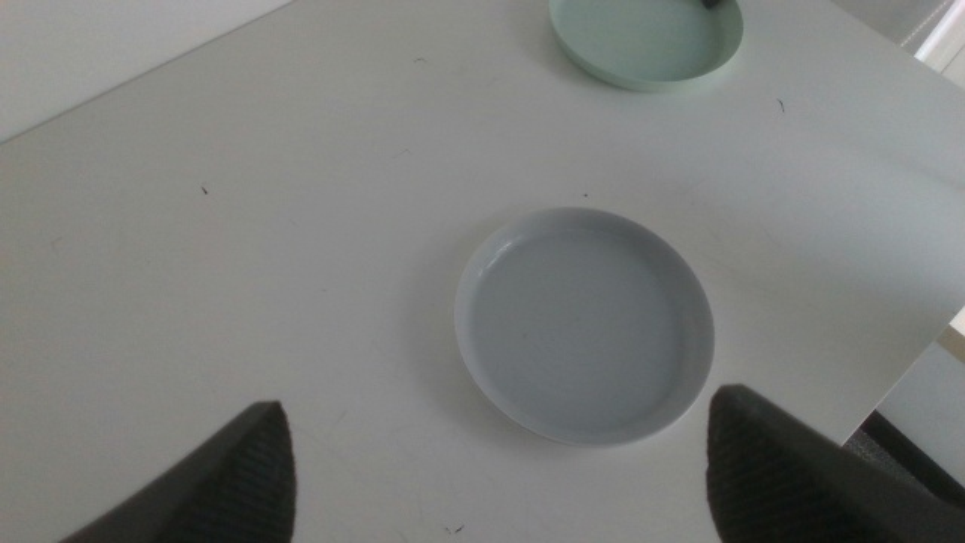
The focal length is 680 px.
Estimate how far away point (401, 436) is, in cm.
46.0
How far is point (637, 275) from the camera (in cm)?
53.6
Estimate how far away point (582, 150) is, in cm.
60.7
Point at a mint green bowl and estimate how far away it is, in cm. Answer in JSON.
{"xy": [649, 44], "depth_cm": 67.8}
